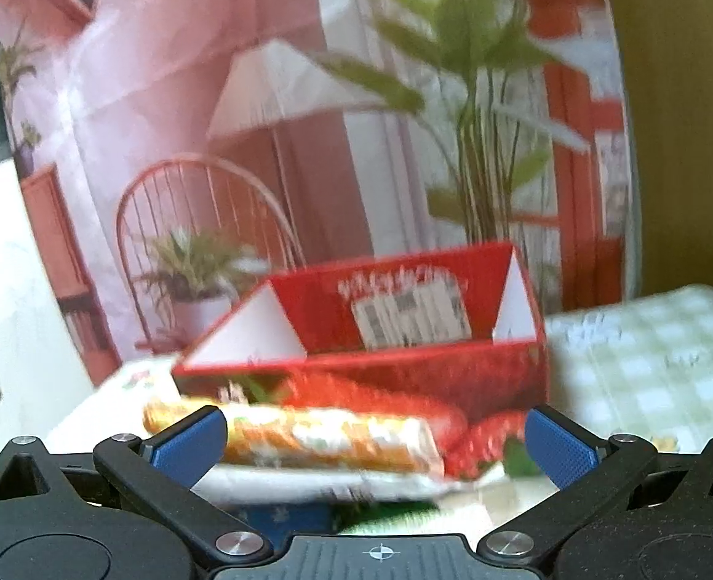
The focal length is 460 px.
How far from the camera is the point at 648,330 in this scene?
47.3 centimetres

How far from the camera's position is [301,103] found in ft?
2.02

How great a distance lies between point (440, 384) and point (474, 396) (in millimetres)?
26

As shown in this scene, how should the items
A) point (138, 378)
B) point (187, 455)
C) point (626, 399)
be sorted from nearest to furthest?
1. point (187, 455)
2. point (626, 399)
3. point (138, 378)

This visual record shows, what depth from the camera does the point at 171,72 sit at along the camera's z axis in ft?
2.16

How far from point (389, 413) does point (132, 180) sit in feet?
2.22

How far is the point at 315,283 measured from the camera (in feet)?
1.84

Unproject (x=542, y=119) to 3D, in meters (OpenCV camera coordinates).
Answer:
(0.247, -0.232, 0.555)

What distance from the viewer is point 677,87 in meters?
0.48

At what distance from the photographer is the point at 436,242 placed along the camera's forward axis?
2.241 feet

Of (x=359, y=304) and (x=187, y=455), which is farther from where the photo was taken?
(x=359, y=304)

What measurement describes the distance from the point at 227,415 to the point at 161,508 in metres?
0.22

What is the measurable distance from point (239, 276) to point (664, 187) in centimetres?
67.7

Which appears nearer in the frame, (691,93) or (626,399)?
(626,399)

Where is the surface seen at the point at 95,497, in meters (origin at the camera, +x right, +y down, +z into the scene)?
(-0.056, 0.043, 0.079)

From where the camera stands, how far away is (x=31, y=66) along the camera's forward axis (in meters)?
0.75

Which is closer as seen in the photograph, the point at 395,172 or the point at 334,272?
the point at 334,272

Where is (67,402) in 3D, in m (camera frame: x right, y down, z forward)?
(-0.838, 0.316, 1.117)

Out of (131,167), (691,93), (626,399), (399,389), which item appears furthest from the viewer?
(131,167)

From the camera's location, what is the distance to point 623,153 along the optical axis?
1.686ft

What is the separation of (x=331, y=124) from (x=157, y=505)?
620 millimetres

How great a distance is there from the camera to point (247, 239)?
28.50 inches

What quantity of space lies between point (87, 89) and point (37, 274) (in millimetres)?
588
